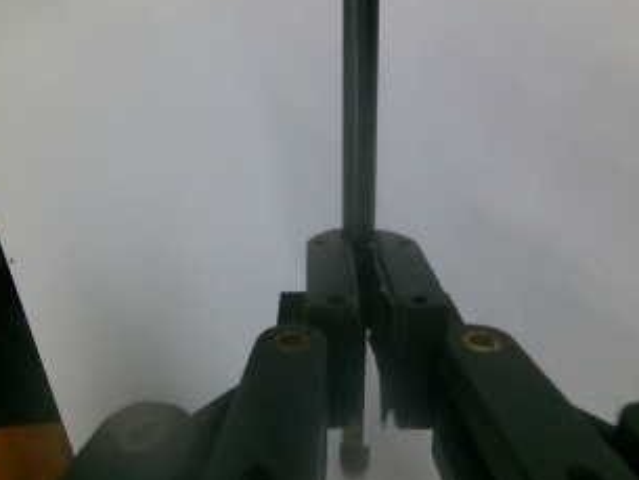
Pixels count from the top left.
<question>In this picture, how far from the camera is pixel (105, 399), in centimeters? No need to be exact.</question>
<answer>around 17 cm</answer>
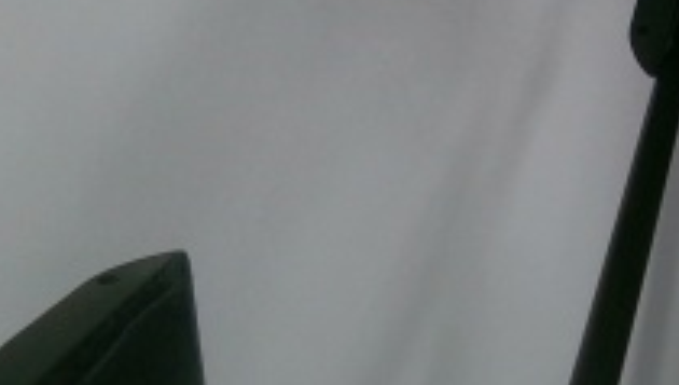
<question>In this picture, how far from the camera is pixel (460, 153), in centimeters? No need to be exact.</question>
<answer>around 22 cm</answer>
